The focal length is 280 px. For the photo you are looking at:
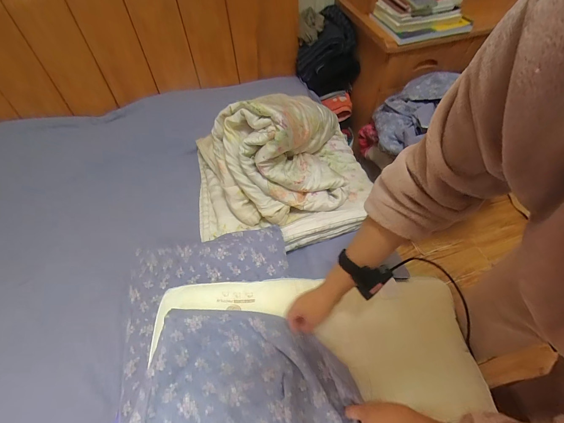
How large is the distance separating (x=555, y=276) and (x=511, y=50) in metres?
0.22

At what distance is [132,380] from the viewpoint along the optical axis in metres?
0.61

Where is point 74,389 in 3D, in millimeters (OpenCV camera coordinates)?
(-542, 464, 743)

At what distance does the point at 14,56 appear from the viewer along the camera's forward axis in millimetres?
897

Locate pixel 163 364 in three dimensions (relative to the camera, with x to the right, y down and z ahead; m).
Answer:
(-0.219, 0.282, 0.526)

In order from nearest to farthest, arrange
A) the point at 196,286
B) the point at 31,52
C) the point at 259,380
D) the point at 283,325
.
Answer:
the point at 259,380 < the point at 283,325 < the point at 196,286 < the point at 31,52

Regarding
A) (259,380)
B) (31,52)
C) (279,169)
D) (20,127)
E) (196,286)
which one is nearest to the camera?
(259,380)

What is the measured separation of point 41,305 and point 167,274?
1.512ft

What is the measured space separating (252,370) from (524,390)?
0.73m

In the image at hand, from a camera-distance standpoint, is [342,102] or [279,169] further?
[342,102]

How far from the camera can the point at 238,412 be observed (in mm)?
491

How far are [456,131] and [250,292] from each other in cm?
50.1

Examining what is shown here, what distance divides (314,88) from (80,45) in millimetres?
863

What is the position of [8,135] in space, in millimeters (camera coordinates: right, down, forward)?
(-1018, -284, 1060)

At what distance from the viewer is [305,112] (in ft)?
2.48

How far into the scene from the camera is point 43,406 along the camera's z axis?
73.1 cm

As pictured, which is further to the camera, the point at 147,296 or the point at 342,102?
the point at 342,102

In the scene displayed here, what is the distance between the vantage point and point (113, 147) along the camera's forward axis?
118.8cm

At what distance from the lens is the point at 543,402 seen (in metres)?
0.69

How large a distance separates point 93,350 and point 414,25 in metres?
1.40

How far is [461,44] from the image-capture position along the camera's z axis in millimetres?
1041

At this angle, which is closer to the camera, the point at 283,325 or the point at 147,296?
the point at 283,325

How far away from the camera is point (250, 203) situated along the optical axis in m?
0.79
